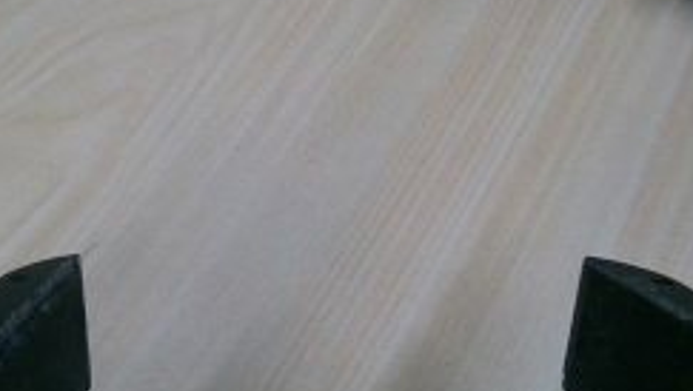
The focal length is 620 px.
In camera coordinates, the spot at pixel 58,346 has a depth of 79 mm.
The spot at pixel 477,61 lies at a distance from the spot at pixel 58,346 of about 143 mm.
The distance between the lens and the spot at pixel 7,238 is 140 mm.
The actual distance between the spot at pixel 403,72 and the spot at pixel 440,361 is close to 83 mm.
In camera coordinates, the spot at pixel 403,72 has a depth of 180 mm.
